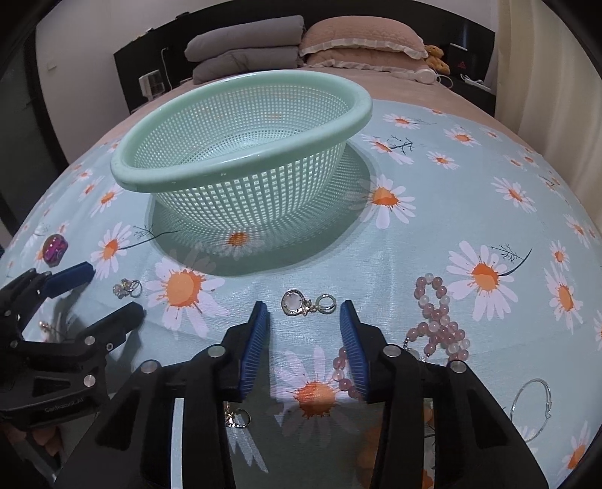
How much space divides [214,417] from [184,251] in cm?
13.1

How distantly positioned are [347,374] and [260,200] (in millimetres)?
105

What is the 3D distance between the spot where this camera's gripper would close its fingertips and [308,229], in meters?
0.060

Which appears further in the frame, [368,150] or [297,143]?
[368,150]

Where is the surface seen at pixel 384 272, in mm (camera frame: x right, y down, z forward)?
(51, 13, 133)

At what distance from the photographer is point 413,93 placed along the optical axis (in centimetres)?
48.0

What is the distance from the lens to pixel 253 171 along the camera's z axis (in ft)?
0.311

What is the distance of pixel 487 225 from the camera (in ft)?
0.489

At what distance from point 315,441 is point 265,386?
0.129 ft

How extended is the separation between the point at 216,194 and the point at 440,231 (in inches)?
5.99

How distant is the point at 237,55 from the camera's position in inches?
32.94

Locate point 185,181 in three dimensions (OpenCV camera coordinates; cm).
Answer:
(-5.1, -3.1, 9.1)

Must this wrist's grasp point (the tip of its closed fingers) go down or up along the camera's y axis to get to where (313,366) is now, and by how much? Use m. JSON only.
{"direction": "down", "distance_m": 0.022}

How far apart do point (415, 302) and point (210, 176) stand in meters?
0.125

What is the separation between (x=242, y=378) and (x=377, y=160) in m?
0.220

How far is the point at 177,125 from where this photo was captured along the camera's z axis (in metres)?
0.197

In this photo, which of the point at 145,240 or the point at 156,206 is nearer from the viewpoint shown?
the point at 145,240

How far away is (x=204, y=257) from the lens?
0.150 metres

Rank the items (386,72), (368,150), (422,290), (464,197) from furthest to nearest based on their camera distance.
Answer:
(386,72) → (368,150) → (464,197) → (422,290)

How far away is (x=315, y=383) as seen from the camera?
0.101 m

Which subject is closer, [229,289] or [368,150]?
[229,289]

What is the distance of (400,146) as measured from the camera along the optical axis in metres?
0.237

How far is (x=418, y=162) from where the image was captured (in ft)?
0.699

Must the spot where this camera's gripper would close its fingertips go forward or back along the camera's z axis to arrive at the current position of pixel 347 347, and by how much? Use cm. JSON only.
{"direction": "back", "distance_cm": 2.9}

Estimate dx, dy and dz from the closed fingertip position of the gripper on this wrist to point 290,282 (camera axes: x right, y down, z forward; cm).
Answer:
(-0.7, -1.8, 0.5)

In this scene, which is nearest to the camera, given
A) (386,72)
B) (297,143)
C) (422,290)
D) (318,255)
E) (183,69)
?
(297,143)

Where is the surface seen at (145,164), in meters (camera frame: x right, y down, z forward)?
(-0.135, -0.075, 0.159)
